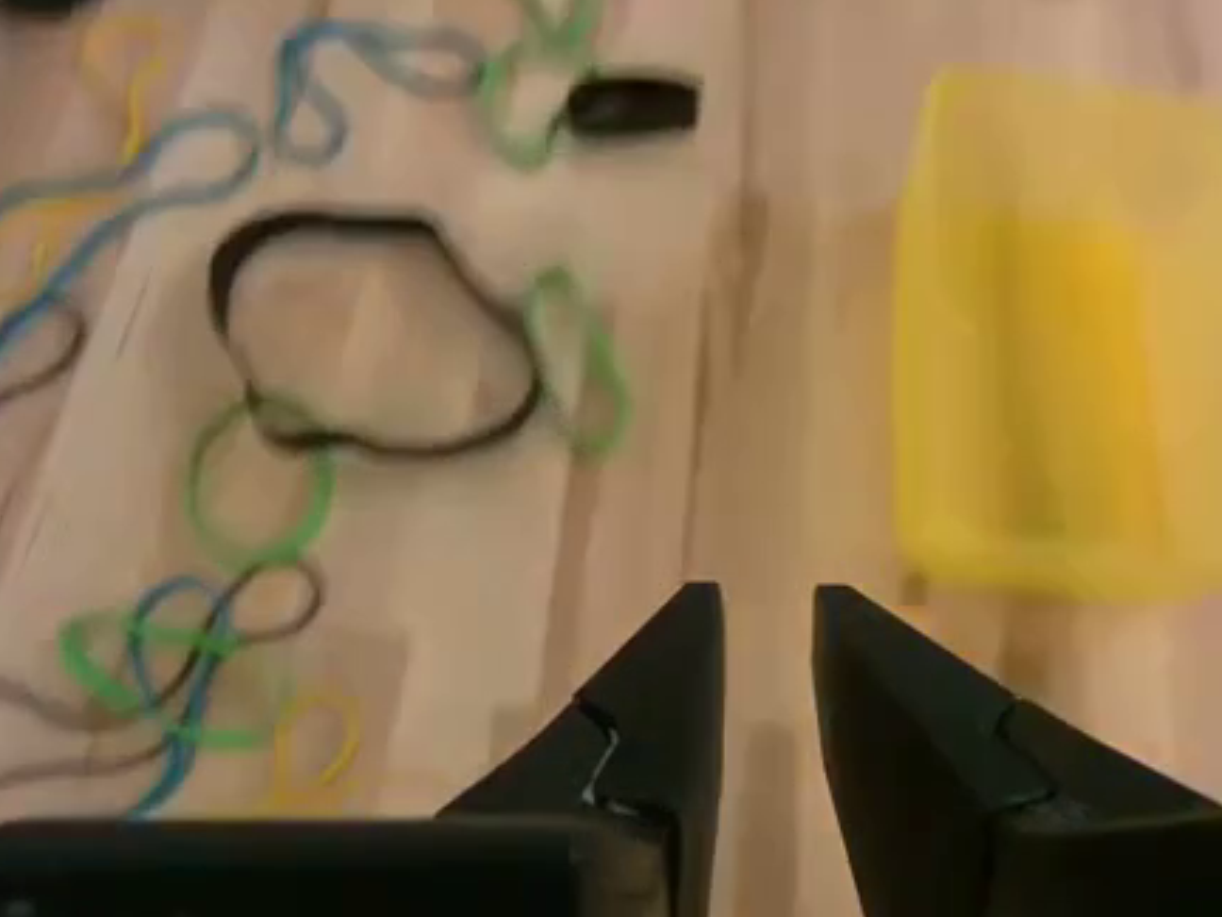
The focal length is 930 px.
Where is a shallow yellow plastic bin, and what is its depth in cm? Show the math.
Location: (1110, 468)
Endpoints: (1113, 89), (1113, 598)
Size in pixels = 598 − 89 = 509 px
Physical size ≈ 18.8 cm
Depth = focal length × physical size / size in pixels = 930 × 18.8 / 509 = 34.3 cm
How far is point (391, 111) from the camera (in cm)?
38.2
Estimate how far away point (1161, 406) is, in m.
0.365
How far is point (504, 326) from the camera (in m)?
0.350
